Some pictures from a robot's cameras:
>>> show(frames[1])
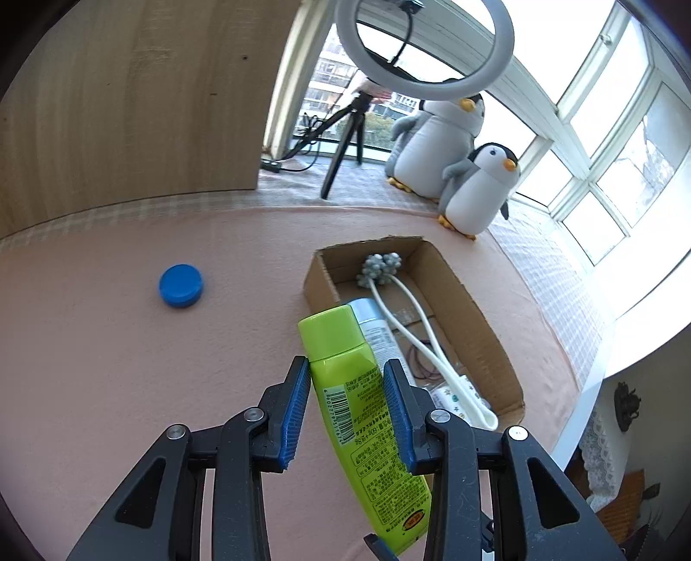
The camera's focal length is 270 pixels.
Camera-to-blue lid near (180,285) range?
0.235 m
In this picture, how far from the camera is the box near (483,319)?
0.290 m
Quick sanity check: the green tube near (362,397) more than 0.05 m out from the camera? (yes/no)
yes
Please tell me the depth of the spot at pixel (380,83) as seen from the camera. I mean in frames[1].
0.310 m
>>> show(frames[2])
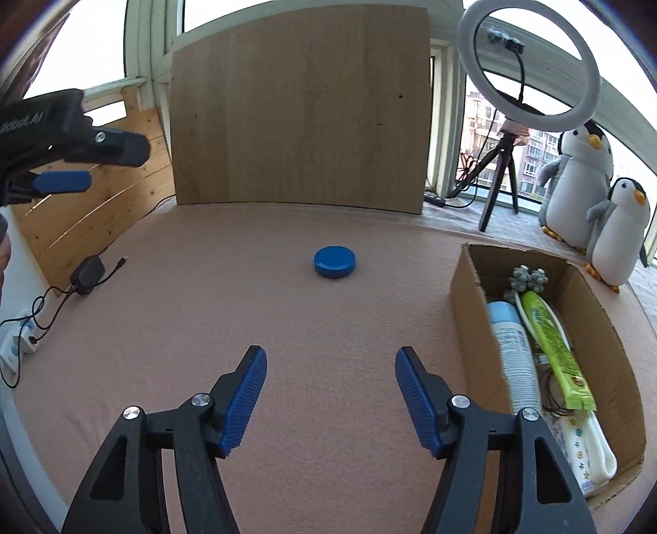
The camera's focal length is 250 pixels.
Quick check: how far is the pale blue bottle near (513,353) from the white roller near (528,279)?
0.104 m
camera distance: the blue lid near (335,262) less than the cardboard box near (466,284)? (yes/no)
no
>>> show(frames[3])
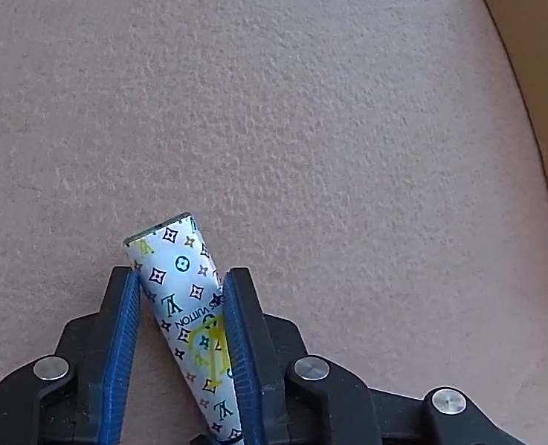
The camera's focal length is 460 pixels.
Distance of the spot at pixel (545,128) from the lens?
0.258 m
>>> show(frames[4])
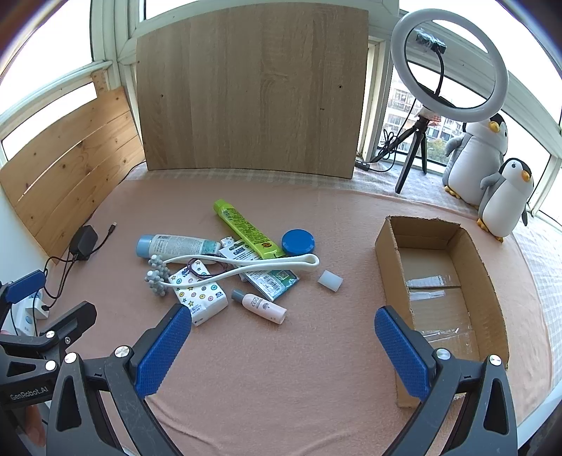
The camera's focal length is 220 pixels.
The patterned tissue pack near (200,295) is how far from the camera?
0.245 m
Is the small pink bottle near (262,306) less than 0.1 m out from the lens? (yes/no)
no
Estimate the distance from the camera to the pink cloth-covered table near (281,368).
0.215 m
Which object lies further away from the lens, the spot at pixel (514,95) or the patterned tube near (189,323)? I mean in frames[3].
the spot at pixel (514,95)
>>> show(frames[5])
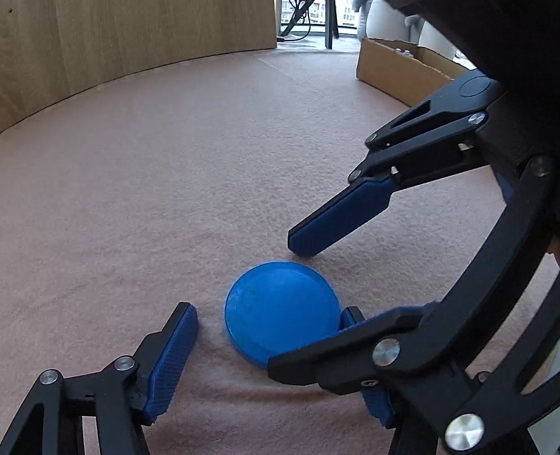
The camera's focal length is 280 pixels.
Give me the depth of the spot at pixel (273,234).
0.140 m
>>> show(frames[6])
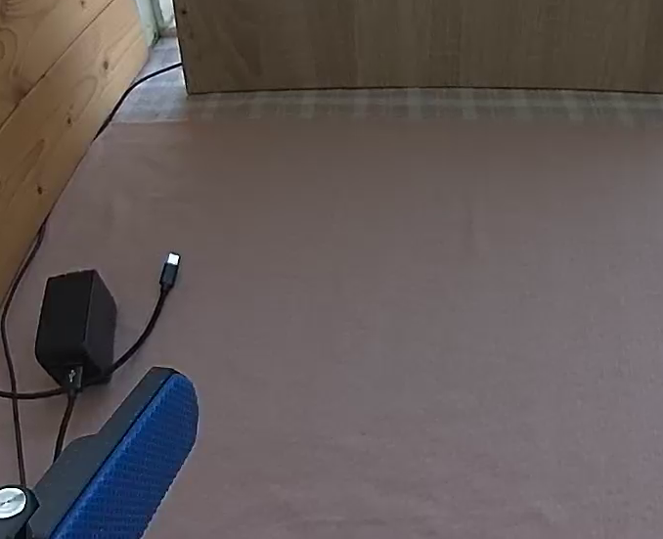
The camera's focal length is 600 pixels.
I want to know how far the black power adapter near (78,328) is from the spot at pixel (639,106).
0.490 m
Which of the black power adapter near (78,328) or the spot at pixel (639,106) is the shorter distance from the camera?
the black power adapter near (78,328)
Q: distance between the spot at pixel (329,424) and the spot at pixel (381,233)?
0.147 m
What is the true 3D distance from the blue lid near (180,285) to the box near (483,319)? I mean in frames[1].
0.343 m
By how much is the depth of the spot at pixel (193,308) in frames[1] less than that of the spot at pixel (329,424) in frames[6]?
0.091 m
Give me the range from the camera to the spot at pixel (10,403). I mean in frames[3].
0.065 m
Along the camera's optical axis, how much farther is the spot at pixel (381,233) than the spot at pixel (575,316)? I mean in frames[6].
0.068 m
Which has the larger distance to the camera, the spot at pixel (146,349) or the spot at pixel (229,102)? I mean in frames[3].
the spot at pixel (229,102)
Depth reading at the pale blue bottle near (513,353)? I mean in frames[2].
0.155 m
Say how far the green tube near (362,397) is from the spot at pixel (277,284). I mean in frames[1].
0.211 m
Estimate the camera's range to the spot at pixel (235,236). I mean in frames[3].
0.154 m
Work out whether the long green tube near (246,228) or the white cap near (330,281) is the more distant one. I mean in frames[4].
the long green tube
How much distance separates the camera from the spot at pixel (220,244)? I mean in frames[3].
0.151 m
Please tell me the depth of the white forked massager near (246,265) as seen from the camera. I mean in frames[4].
0.279 m
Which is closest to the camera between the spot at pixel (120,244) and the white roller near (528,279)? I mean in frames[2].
the white roller near (528,279)
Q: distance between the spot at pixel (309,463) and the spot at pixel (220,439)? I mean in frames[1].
0.173 m
